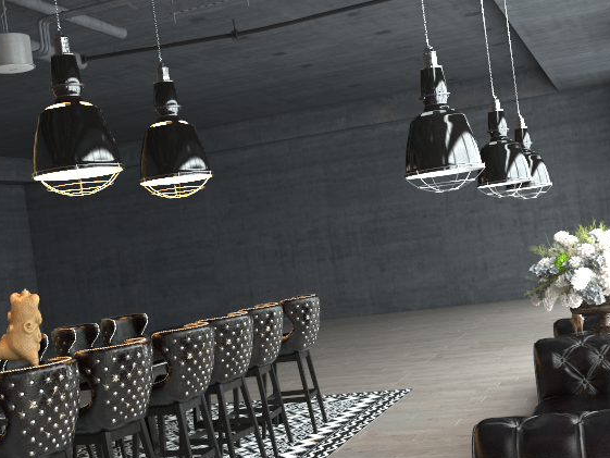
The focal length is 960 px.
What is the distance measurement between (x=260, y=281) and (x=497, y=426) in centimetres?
1726

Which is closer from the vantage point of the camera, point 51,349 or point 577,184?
point 577,184

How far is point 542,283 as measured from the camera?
5.85 metres

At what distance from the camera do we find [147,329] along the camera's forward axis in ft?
70.2

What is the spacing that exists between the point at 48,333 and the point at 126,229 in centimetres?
321

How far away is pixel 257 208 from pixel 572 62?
7.80m

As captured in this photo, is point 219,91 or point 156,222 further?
point 156,222

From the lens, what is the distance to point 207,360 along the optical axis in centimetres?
575

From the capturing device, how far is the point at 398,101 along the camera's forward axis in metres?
19.2

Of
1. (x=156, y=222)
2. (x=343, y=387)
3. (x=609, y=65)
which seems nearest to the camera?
(x=343, y=387)

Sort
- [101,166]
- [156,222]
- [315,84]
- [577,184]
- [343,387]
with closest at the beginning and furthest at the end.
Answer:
[101,166] → [343,387] → [315,84] → [577,184] → [156,222]

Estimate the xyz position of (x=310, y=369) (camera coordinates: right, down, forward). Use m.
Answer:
(0.05, 1.17, 8.01)

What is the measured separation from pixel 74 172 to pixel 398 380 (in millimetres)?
4559

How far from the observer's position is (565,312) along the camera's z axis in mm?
14900

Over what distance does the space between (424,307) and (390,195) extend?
2355 mm

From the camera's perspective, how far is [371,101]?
1943 cm

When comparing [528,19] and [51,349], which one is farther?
[51,349]

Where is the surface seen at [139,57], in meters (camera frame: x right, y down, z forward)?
(-2.22, -2.31, 13.07)

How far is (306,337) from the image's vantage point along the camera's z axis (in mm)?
7674

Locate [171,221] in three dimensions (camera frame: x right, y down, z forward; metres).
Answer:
(-2.93, -0.16, 21.14)

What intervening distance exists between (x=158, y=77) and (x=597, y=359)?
14.2 ft

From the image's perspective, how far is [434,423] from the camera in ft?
24.4

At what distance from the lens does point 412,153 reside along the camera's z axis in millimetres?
4579
